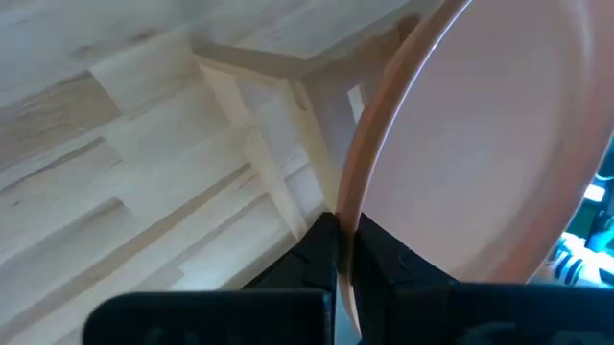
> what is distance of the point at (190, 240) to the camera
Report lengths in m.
0.312 metres
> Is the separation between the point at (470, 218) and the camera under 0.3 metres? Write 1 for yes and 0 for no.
1
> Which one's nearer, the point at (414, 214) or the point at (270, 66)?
the point at (414, 214)
